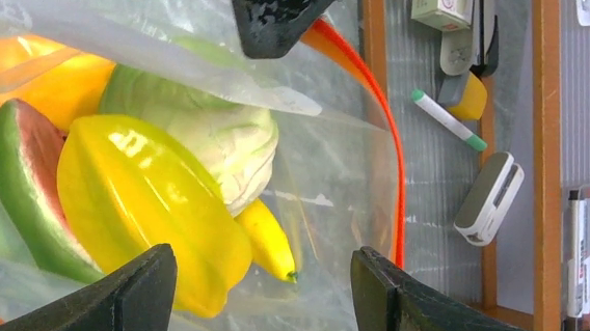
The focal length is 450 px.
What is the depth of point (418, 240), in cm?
49.1
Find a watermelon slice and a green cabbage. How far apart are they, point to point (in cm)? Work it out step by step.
Watermelon slice: pixel (24, 186), depth ≈ 18.5 cm
Green cabbage: pixel (220, 129), depth ≈ 20.6 cm
Offset in the image plane ≈ 8.3 cm
Depth offset = 20.6 - 18.5 = 2.1 cm
Distance = √(offset in the image plane² + depth offset²) = √(8.3² + 2.1²) = 8.6 cm
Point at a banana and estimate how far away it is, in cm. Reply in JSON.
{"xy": [268, 243], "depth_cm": 26.3}
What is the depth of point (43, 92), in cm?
22.6
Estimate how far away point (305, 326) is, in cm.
41.9
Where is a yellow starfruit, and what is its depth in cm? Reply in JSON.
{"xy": [143, 197], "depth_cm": 17.0}
